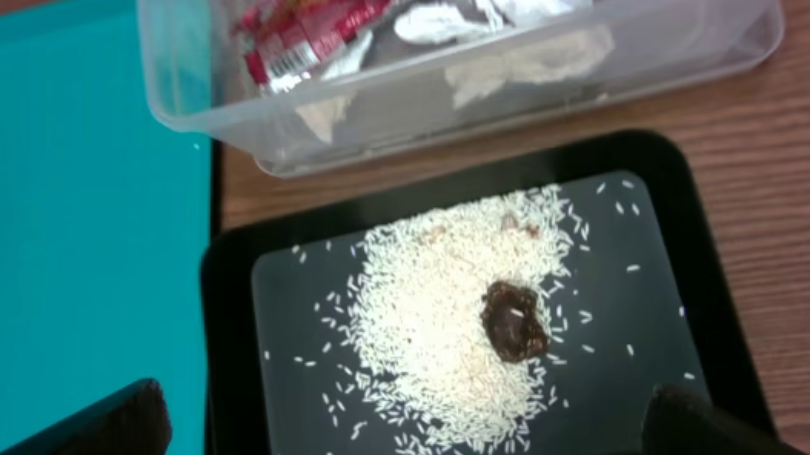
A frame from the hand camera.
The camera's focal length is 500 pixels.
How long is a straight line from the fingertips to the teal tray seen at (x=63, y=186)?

15.5 in

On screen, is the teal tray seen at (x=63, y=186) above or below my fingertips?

above

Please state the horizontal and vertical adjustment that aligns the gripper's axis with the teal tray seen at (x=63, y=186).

10.4 in to the left, 2.4 in down

